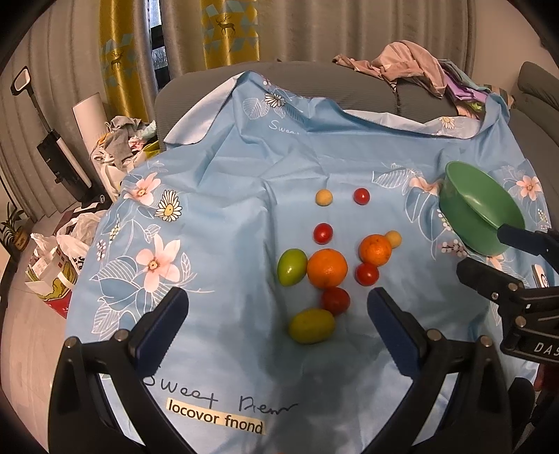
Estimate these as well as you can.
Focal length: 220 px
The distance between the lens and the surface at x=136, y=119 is 548 mm.
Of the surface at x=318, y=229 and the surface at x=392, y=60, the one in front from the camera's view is the surface at x=318, y=229.
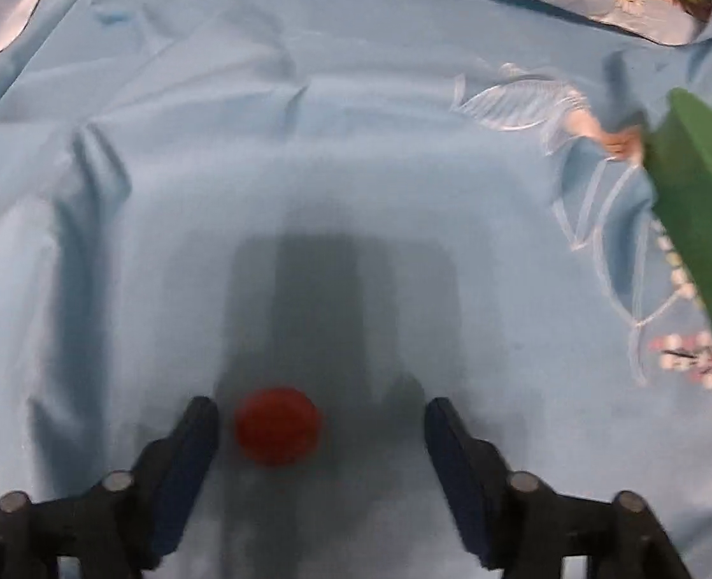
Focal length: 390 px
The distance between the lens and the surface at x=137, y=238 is 148 mm.
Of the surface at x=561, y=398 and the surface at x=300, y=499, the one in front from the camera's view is the surface at x=300, y=499.
